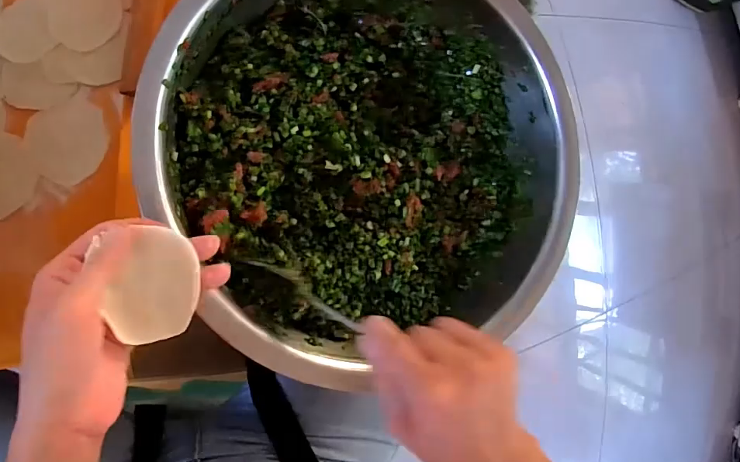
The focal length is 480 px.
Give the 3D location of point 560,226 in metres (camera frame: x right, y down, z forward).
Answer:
(0.161, -0.007, 0.376)

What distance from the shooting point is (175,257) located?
22.6 cm

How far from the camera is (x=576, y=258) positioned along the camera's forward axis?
596.8 centimetres

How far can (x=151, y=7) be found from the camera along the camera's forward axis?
33.1 cm

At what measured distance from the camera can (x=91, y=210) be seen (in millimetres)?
340

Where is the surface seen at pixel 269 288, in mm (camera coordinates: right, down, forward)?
(-70, 40, 326)

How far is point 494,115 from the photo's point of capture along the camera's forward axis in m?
0.409

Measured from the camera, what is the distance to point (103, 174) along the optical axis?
346 mm

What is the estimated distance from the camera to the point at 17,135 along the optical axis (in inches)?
12.39

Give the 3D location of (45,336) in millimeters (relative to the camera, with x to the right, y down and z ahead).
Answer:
(-146, 47, 175)

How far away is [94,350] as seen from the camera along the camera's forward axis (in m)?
0.191

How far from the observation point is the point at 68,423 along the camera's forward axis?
0.179 metres
